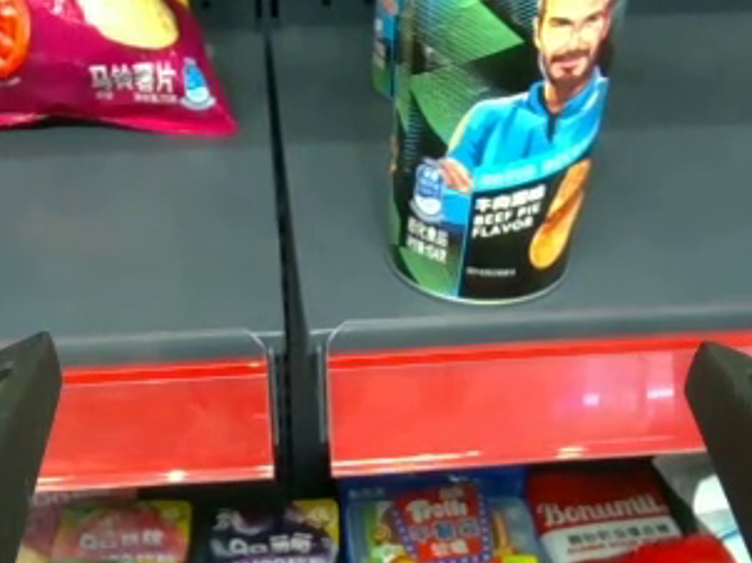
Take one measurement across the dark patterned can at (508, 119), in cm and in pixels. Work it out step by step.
True span ≈ 6.1 cm
Opposite edges: (397, 113), (600, 124)
Span in the image = sqrt((600 - 397)^2 + (124 - 113)^2) = 203 px
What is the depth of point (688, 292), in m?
0.28
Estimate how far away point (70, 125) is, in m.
0.38
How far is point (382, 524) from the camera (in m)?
0.67
